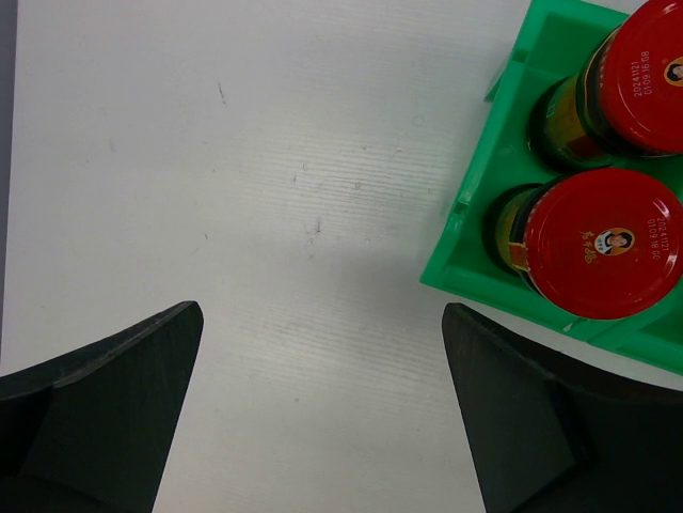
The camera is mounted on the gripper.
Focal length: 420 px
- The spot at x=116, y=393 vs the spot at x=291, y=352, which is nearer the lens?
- The spot at x=116, y=393
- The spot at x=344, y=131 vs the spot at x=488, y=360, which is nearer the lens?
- The spot at x=488, y=360
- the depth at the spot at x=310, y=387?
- Approximately 35.1 centimetres
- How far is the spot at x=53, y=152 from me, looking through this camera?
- Approximately 36.5 centimetres
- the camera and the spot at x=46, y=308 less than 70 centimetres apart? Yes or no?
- Yes
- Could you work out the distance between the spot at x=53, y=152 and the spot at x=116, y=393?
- Approximately 36.2 centimetres
